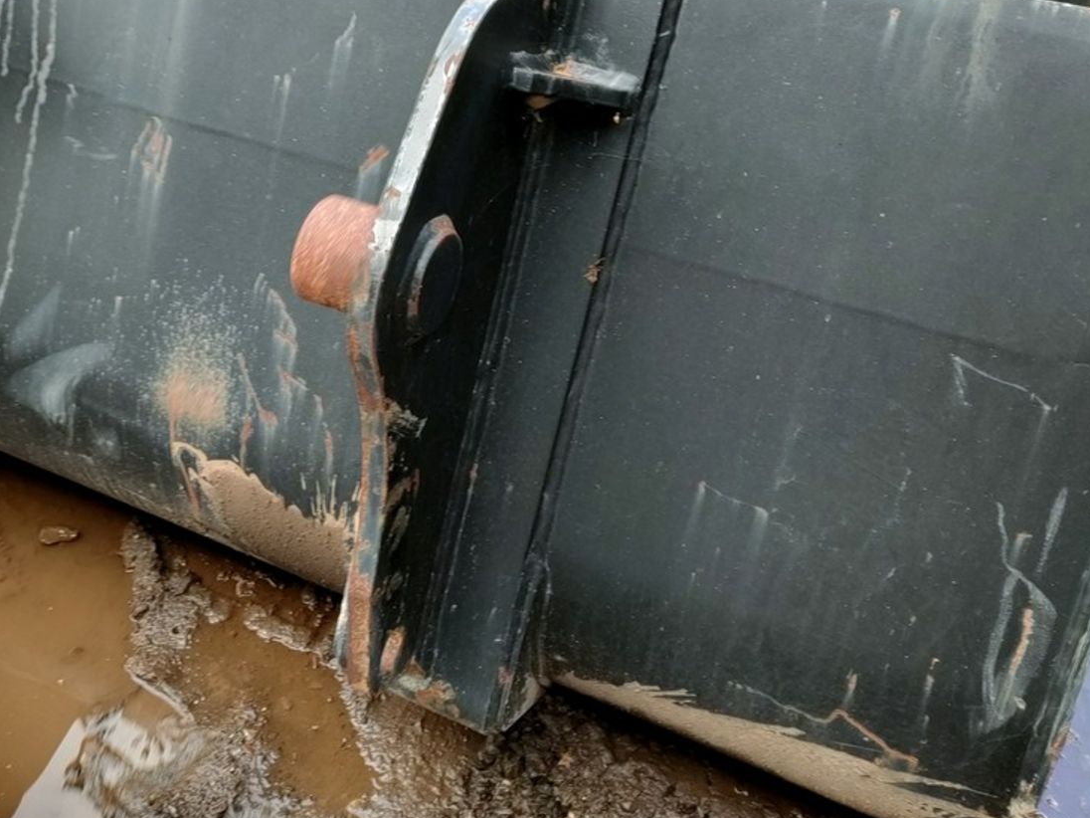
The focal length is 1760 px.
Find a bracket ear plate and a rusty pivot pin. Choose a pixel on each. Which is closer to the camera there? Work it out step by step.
Bracket ear plate: pixel (476, 304), depth ≈ 137.7 cm
Rusty pivot pin: pixel (349, 262), depth ≈ 123.2 cm
Depths: 123.2 < 137.7
Closer: rusty pivot pin
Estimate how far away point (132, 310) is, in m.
1.600
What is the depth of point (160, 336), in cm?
158.9
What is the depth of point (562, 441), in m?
1.433
